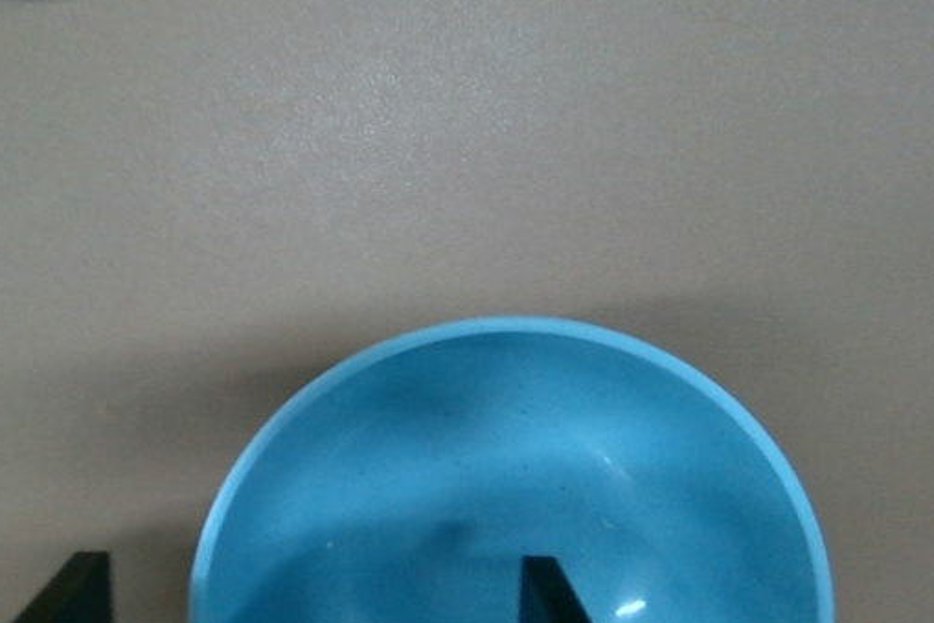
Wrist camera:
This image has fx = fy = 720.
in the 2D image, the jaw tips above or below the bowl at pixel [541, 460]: Below.
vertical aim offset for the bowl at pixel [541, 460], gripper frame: Up by 2 cm.
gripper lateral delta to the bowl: Right by 6 cm.
